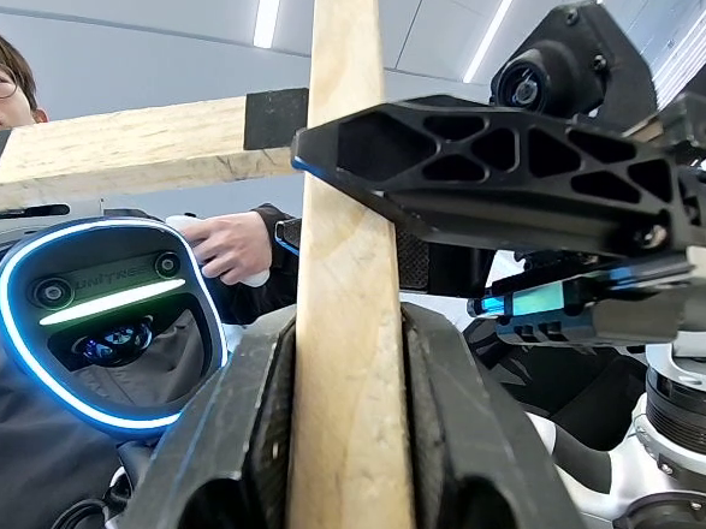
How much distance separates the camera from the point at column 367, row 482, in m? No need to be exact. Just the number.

0.06

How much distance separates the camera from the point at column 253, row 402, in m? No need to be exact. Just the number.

0.06

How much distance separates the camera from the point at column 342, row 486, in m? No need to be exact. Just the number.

0.06

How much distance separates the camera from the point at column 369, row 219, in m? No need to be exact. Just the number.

0.09

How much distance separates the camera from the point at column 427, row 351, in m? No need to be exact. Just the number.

0.07

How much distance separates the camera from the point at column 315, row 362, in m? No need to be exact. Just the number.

0.07

